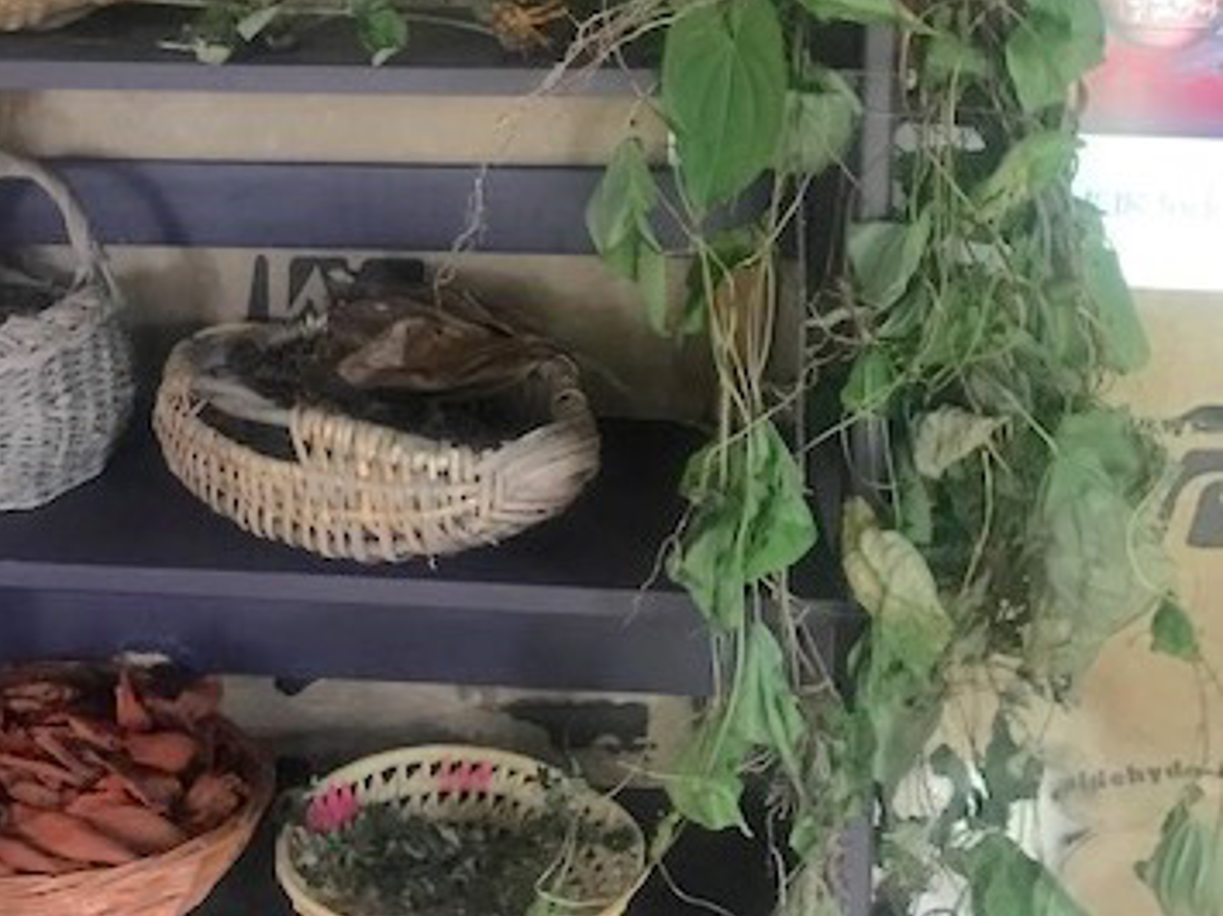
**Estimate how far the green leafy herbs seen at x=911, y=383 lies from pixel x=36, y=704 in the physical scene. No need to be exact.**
About 0.7 meters.

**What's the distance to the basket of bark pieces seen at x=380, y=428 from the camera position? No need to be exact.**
About 1.9 meters.

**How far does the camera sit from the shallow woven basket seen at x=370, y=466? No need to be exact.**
About 1.9 meters.

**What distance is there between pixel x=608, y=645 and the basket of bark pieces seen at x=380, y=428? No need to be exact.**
About 0.4 meters.

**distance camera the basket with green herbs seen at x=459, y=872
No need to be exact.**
About 2.1 meters.

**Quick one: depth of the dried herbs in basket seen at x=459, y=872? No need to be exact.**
About 2.1 meters.

